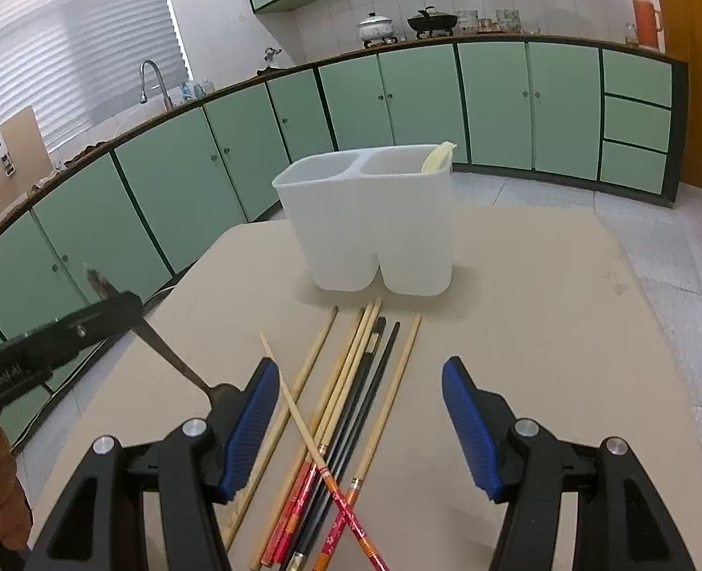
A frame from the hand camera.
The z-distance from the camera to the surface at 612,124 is 1018 mm.
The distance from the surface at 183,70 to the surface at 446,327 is 2240 mm.
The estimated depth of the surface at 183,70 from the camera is 1565 mm.
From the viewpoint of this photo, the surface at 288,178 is 293 mm away.
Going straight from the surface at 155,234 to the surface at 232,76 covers 1337 mm.
